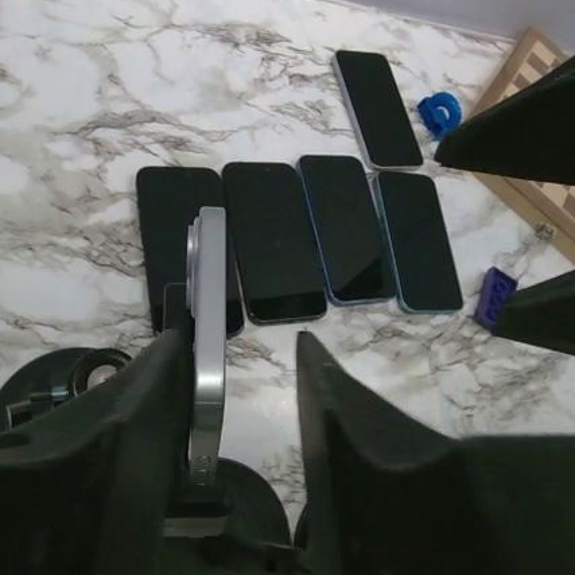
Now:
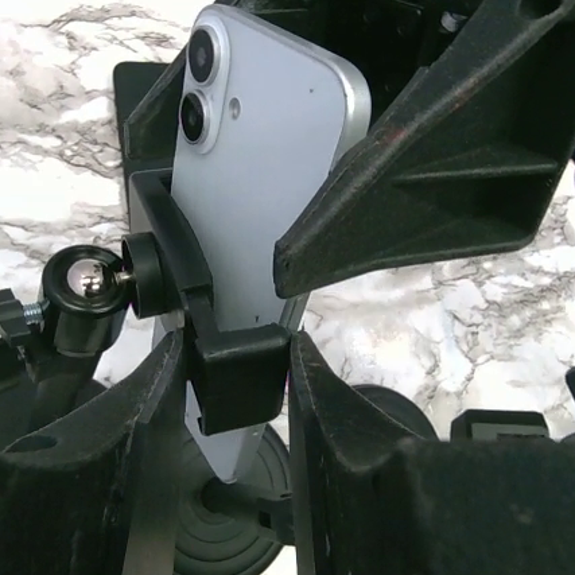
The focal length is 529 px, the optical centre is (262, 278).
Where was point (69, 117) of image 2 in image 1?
[95, 219]
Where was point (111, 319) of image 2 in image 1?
moved
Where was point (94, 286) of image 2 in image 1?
hidden
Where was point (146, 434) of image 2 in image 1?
on the gripper
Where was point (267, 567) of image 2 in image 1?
out of view
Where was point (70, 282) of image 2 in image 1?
moved
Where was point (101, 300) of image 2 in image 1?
moved
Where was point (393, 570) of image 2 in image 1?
on the gripper
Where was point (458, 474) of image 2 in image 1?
on the gripper
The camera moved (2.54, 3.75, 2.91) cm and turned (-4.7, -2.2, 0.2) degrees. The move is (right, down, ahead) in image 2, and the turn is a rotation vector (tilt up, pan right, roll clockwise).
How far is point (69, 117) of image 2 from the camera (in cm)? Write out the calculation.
Match in image 1: (95, 219)
Lens distortion: small
With the camera's turn undone = (95, 219) rotated by (4.7, 2.2, -0.2) degrees = (115, 176)
Parallax in y = 176 - 117 = 59 px
Pixels from centre = 176 - 278 = -102 px
Depth = (focal length · move down - pixels from centre · move ahead) / parallax = (529 · 3.75 - (-102) · 2.91) / 59 = (1983.75 - (-296.82)) / 59 = 2280.57 / 59 = 38.7 cm
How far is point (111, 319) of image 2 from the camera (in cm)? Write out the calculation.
Match in image 1: it moved, so can't triangulate
Depth by eye ≈ 16.7 cm
